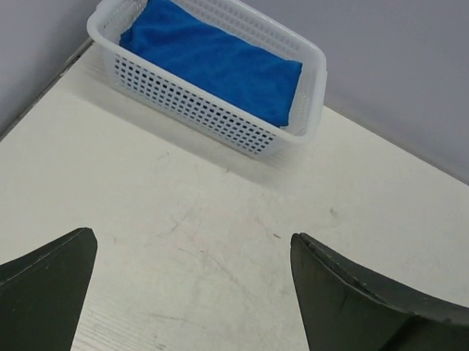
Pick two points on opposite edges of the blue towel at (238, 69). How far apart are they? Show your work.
Actual size ≈ 28.0 cm
Edge pixels: (137, 19), (293, 97)
Size in pixels = √((293 − 137)² + (97 − 19)²) = 174 px
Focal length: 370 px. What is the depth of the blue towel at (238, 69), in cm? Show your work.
Depth = focal length × actual size / size in pixels = 370 × 28.0 / 174 = 59.5 cm
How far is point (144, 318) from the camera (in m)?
0.410
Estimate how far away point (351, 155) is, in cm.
69.3
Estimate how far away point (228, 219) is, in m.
0.517
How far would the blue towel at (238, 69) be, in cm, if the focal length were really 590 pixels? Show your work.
Depth = focal length × actual size / size in pixels = 590 × 28.0 / 174 = 94.9 cm
